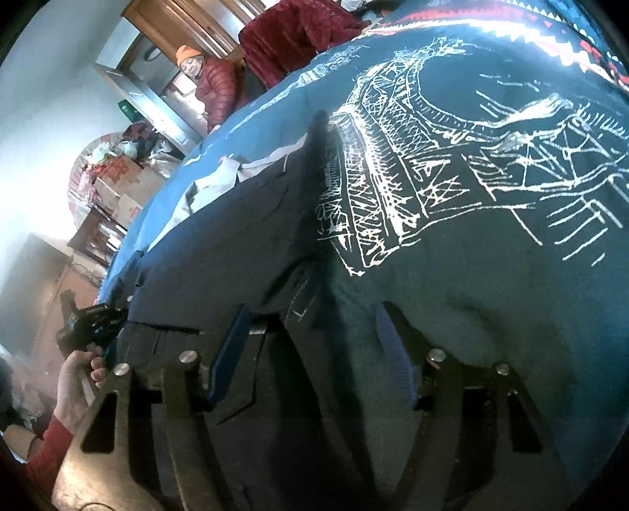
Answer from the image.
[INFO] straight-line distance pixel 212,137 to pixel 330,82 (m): 0.67
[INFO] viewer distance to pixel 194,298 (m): 0.19
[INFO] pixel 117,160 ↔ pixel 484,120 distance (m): 1.89
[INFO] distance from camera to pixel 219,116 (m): 1.23
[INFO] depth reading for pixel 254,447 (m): 0.09
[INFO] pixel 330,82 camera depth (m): 0.39
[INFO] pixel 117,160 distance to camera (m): 1.20
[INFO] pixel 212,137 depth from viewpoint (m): 0.87
